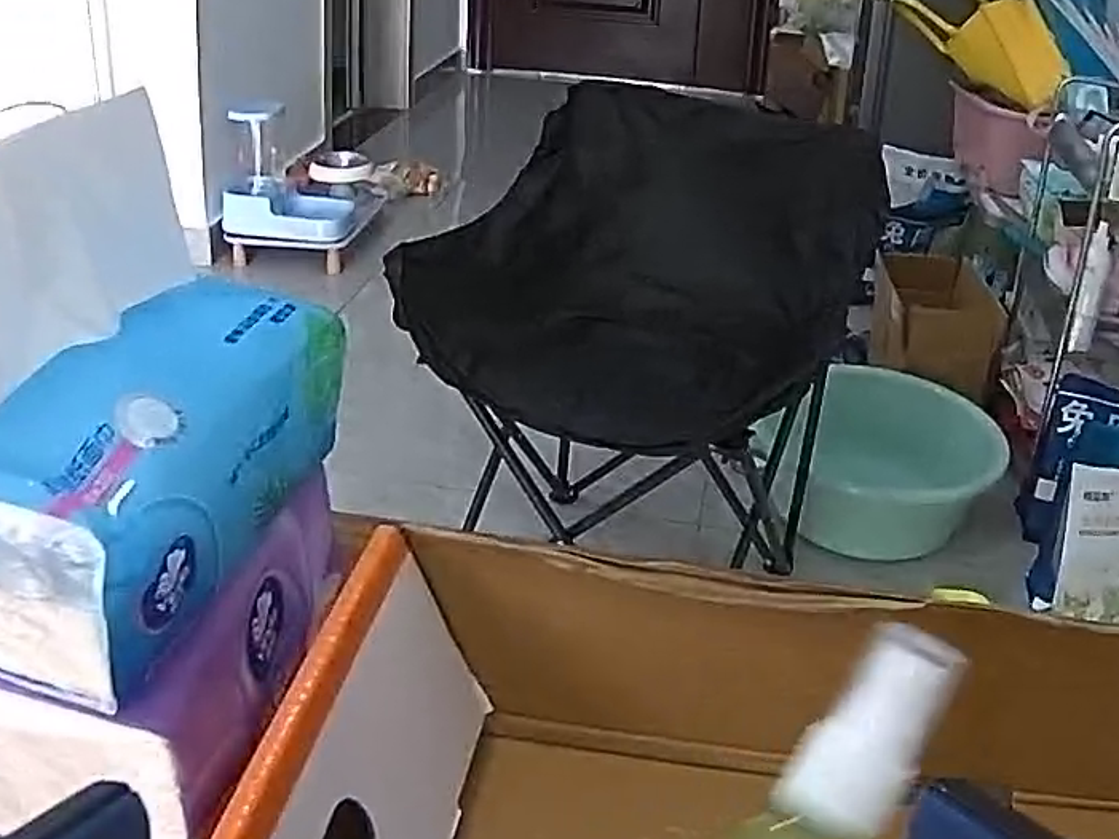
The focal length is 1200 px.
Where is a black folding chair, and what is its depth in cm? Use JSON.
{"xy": [636, 289], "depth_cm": 153.3}
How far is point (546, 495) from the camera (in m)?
1.704
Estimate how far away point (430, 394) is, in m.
2.149
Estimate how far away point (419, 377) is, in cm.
219.3
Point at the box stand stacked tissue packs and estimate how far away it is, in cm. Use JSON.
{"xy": [77, 552], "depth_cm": 24.4}
